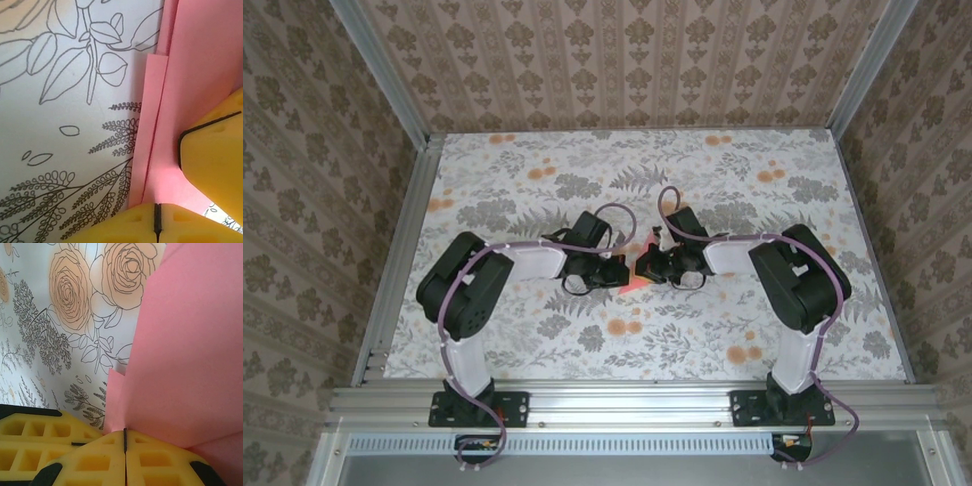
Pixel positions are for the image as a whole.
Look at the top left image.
Q1. what's the in-plane offset to the paper at (226, 39) from the tool tip's line
A1. Right: 2.5 centimetres, up: 5.4 centimetres.

Q2. Estimate depth: the paper at (226, 39).
A2. Roughly 10.0 centimetres.

